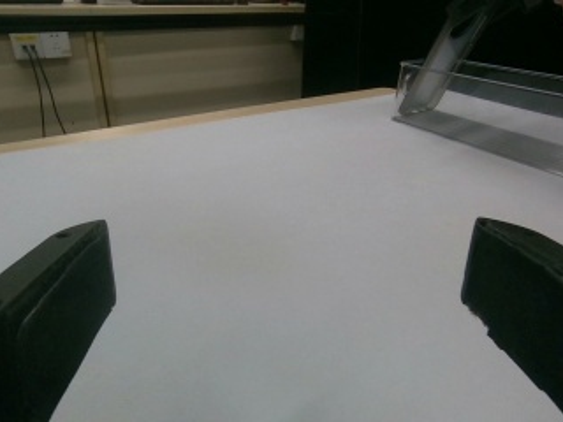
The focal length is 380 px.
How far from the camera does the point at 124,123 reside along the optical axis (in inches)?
59.00

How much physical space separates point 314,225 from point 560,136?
27.4 centimetres

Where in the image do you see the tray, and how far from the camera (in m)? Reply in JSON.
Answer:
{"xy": [526, 146], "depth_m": 0.410}

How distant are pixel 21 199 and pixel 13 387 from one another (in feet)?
0.934

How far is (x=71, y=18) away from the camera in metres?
1.198

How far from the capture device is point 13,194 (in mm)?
292

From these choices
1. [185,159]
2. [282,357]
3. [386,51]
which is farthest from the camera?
[386,51]

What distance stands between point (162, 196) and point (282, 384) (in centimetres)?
19.1

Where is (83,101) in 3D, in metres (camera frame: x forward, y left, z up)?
(1.354, 0.733, 0.408)

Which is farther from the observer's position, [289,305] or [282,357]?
[289,305]

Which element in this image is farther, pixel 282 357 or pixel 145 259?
pixel 145 259

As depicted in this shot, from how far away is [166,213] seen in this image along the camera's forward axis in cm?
28.6

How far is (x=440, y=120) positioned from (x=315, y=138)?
0.155 m

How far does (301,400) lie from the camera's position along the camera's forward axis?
165mm

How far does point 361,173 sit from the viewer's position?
1.223 feet

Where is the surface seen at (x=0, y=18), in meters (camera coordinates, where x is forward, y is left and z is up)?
(1.082, 0.849, 0.585)

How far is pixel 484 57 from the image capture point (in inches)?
45.32

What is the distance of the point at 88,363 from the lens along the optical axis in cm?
16.9
